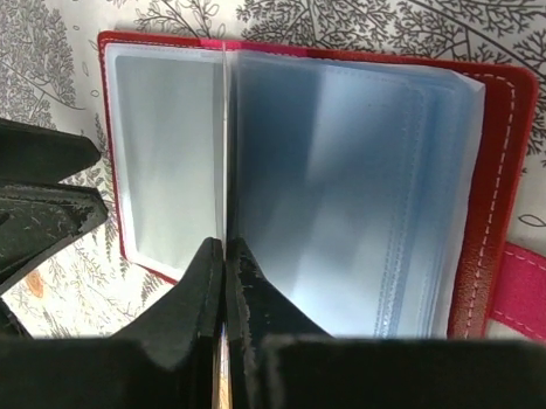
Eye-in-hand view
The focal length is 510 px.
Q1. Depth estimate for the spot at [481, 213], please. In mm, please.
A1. Roughly 124 mm

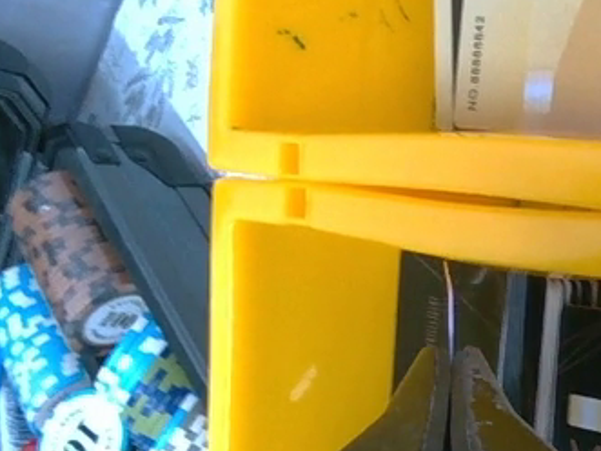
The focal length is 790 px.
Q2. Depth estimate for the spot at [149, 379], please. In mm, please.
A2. Roughly 278 mm

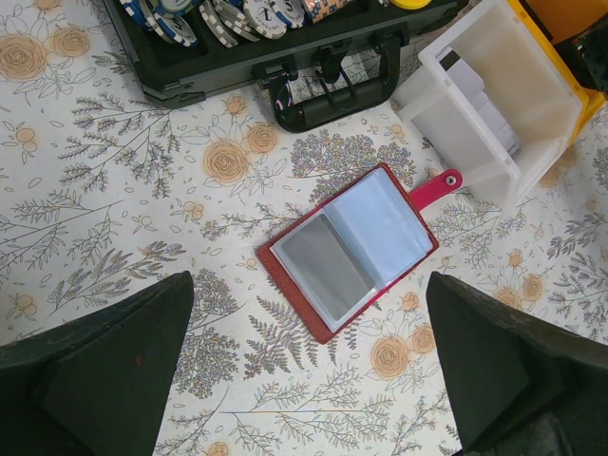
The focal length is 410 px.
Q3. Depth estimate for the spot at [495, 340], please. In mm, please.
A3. Roughly 93 mm

